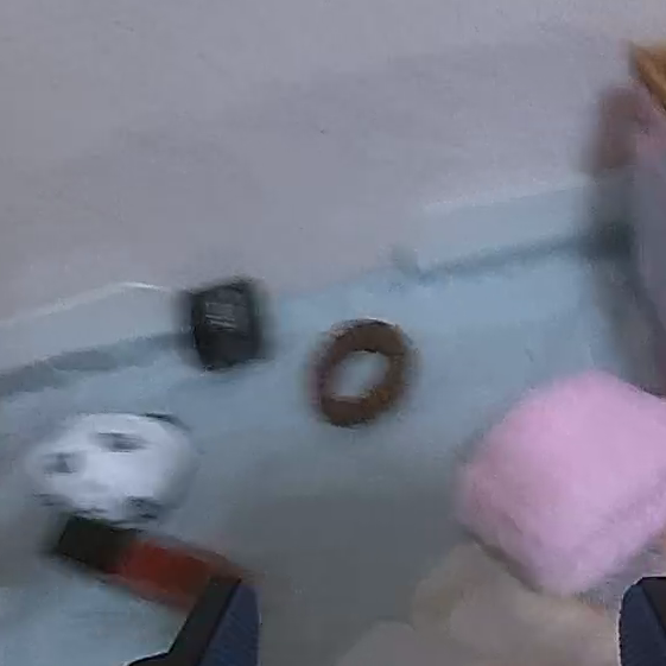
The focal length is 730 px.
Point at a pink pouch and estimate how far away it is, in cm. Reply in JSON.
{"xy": [595, 462], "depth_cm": 20.1}
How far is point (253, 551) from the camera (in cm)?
24.7
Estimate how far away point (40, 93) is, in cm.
21.6
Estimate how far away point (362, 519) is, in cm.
24.8
